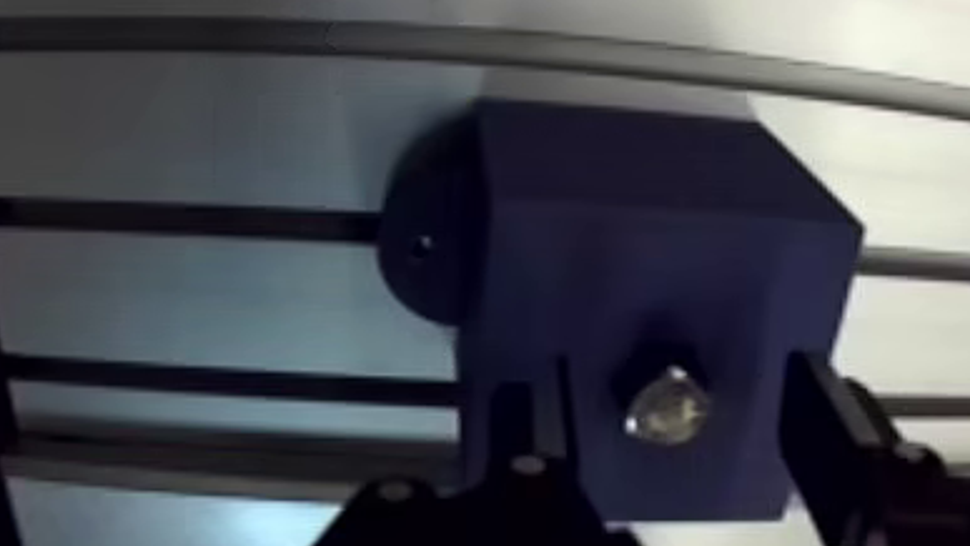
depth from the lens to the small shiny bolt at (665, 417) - 19 cm
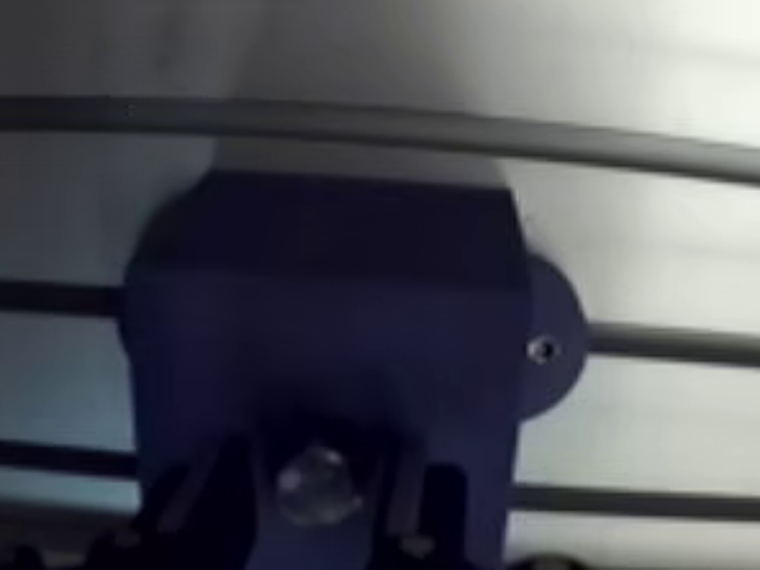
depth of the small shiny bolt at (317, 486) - 17 cm
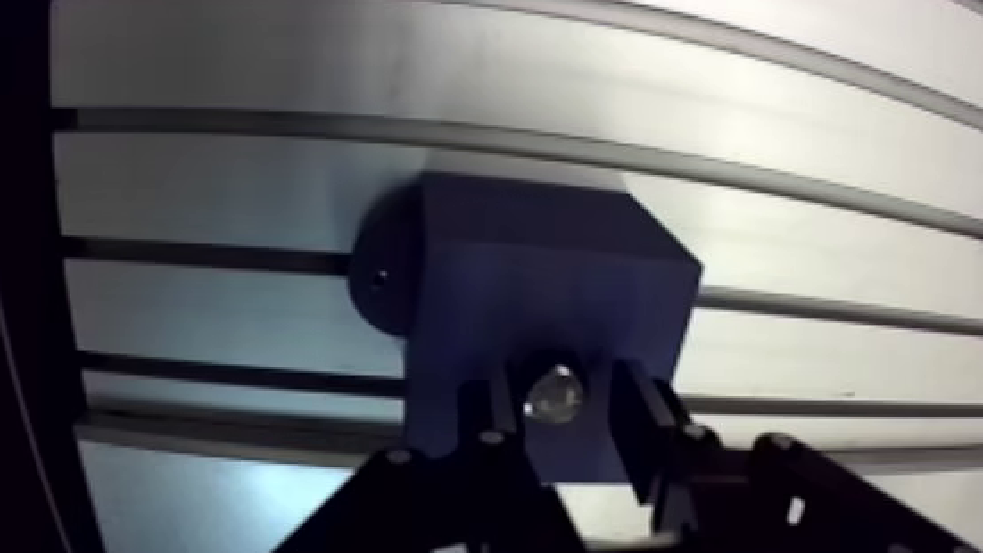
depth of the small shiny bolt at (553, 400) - 18 cm
